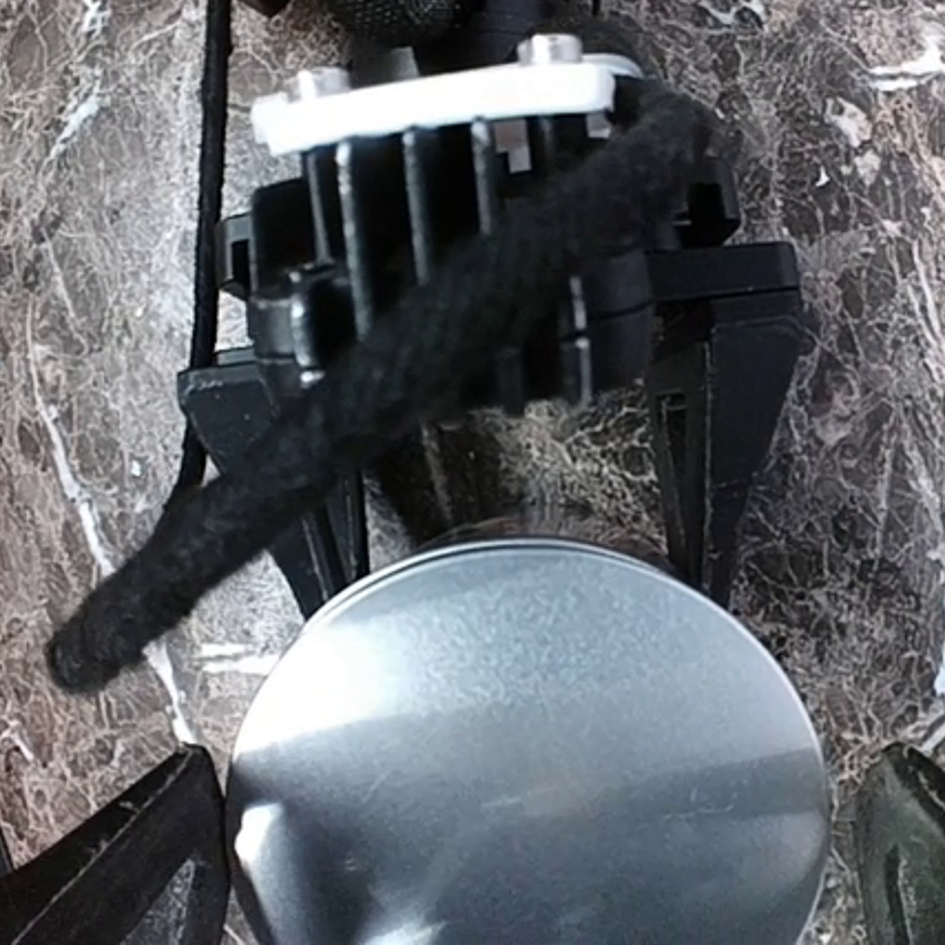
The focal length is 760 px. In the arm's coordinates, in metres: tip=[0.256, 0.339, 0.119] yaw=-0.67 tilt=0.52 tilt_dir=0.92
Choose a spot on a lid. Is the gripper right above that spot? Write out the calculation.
Lid: pixel (530, 757)
Going straight down, the gripper lands at: (544, 800)
Error right in the picture: about -0.001 m
Error up in the picture: about 0.009 m
Picture right, in the arm's axes = (cos(yaw), sin(yaw)) = (cos(-0.67), sin(-0.67)) = (0.784, -0.621)
Picture up, in the arm's axes = (-sin(yaw), cos(yaw)) = (0.621, 0.784)
Move = error right * picture right + error up * picture up = -0.001 * (0.784, -0.621) + 0.009 * (0.621, 0.784) = (0.005, 0.008) m
New position = tip + move = (0.256, 0.339) + (0.005, 0.008) = (0.261, 0.347) m
Distance to move = sqrt(0.005^2 + 0.008^2) = 0.009 m
Lined up (within 0.02 m)? 0.009 < 0.02, so yes
